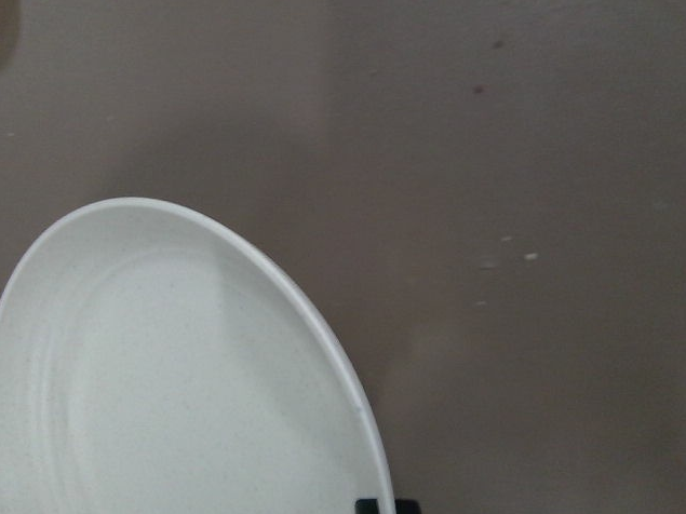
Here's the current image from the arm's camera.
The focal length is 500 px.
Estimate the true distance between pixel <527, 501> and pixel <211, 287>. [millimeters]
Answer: About 170 millimeters.
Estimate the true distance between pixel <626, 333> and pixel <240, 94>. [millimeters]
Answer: About 207 millimeters.
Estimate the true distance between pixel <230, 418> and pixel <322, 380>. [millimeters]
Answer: About 43 millimeters.
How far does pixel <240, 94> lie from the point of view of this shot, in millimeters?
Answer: About 249 millimeters.
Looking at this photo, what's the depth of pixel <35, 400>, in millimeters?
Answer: About 232 millimeters.
